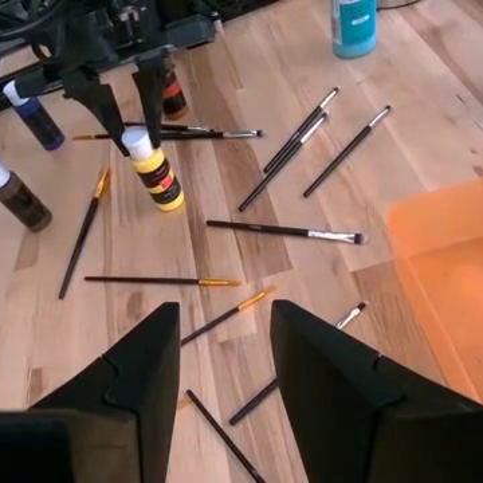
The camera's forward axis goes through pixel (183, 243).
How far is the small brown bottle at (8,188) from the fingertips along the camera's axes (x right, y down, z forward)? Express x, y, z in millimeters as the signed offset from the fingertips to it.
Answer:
(-206, -75, 356)
